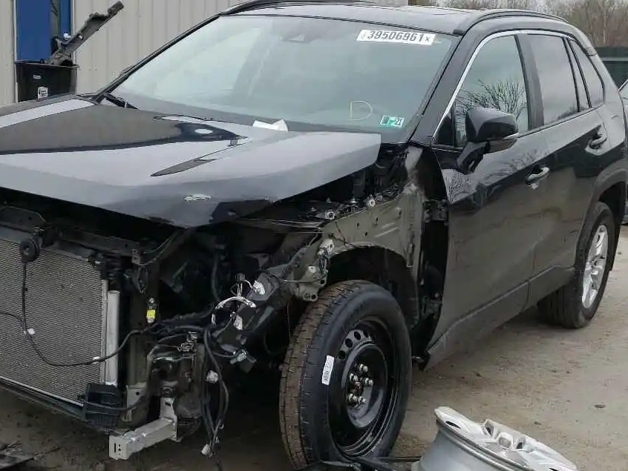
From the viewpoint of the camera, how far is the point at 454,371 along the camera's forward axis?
214 inches

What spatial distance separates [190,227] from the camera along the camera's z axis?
310 cm

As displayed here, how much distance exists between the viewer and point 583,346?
6.21 meters

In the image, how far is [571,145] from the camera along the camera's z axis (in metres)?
5.52

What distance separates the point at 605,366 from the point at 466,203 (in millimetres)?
2052

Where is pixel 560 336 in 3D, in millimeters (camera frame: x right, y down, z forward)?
(1602, 661, 6353)

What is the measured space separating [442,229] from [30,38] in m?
9.65

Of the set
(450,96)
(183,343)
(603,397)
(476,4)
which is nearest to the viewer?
(183,343)

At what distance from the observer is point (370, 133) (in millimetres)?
4131

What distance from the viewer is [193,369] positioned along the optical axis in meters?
3.30

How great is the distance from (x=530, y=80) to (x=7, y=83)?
8.76 metres

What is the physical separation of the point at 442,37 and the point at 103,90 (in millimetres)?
1736

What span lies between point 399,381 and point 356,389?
0.89ft

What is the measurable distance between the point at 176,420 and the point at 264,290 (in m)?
0.56

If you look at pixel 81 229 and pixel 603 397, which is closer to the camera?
pixel 81 229

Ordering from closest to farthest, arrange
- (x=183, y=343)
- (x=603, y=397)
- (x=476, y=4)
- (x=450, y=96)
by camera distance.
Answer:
1. (x=183, y=343)
2. (x=450, y=96)
3. (x=603, y=397)
4. (x=476, y=4)

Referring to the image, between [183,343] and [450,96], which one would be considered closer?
[183,343]

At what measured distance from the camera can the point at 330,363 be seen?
3568mm

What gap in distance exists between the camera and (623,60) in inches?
858

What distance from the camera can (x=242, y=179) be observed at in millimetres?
3271

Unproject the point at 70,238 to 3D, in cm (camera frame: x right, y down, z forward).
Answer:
(-89, 1, 348)

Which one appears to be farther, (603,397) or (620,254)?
(620,254)

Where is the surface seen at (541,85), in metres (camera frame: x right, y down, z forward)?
(1.24, -0.82, 5.34)
